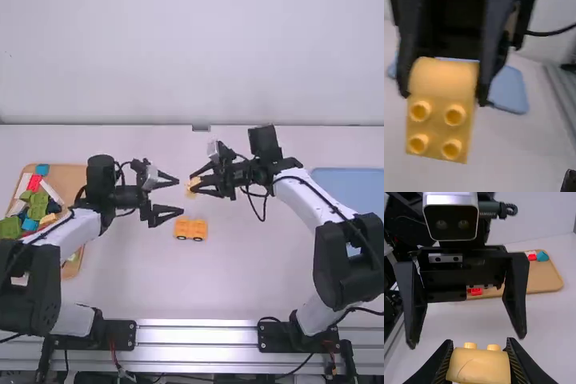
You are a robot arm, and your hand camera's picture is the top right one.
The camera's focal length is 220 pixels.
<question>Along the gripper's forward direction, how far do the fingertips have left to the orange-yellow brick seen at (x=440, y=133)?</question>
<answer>Around 0.014 m.</answer>
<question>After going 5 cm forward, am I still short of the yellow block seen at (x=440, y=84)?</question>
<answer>No.</answer>
